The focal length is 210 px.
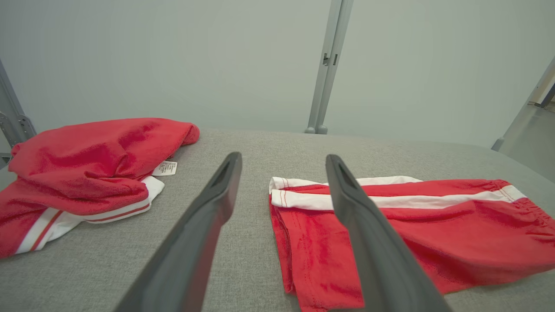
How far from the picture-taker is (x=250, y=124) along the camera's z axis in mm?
737

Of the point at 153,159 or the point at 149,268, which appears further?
the point at 153,159

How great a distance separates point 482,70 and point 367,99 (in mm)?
459

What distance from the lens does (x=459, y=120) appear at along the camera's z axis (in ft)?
2.839

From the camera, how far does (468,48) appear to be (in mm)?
707

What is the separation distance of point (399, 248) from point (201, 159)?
299 mm

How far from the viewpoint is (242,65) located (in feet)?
2.082

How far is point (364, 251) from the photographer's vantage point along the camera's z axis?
64 mm

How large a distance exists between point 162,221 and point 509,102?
1.305 meters

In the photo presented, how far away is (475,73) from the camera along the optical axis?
76.1cm

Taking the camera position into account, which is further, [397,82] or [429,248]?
[397,82]

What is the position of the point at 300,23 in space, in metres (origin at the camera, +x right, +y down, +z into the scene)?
(0.066, -0.359, 0.596)

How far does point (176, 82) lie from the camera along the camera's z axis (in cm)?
63.5

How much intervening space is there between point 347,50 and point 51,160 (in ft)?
2.371

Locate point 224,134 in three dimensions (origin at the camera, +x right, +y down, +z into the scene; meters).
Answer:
(-0.103, -0.030, 0.412)

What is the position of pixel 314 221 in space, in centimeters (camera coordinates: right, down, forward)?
(3.9, 7.7, 22.6)

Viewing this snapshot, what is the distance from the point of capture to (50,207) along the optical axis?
0.637ft

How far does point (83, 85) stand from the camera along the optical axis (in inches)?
23.71

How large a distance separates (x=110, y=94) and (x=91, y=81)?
58 millimetres

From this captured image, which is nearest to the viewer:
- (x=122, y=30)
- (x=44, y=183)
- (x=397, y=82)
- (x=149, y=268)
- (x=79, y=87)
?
(x=149, y=268)

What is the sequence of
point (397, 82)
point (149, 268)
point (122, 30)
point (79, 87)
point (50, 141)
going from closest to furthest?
point (149, 268) < point (50, 141) < point (122, 30) < point (79, 87) < point (397, 82)

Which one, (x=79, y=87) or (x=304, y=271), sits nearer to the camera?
(x=304, y=271)

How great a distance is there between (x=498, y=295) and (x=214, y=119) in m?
0.717
